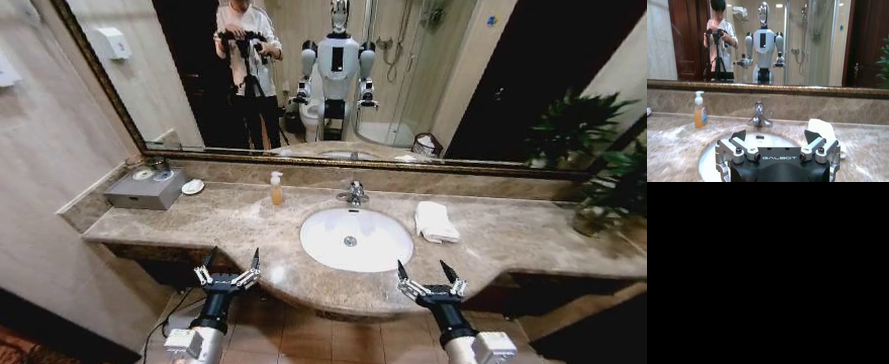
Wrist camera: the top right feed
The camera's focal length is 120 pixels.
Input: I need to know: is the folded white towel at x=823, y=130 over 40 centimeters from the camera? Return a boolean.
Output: True
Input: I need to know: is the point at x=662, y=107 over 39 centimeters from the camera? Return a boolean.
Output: True
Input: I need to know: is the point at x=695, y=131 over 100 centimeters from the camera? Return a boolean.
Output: False
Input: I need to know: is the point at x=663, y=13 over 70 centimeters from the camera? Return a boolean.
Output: True
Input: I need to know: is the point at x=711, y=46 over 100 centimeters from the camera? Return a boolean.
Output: True
